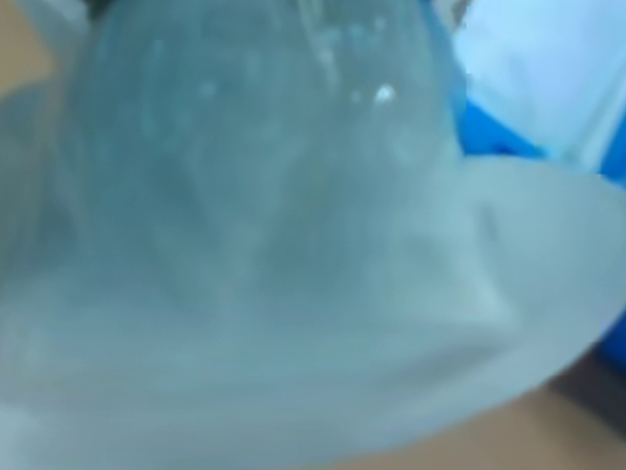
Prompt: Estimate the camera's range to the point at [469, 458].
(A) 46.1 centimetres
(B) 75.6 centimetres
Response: A

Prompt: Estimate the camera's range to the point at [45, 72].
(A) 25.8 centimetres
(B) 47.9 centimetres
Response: B

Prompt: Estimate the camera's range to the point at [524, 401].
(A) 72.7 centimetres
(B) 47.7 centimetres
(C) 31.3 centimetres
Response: B

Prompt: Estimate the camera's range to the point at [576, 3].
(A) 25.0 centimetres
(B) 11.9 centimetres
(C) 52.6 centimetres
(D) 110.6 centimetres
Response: C

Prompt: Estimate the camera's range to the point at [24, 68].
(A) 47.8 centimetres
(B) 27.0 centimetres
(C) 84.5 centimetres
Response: A

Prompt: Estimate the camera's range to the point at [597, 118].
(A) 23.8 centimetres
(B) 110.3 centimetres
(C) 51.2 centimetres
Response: C

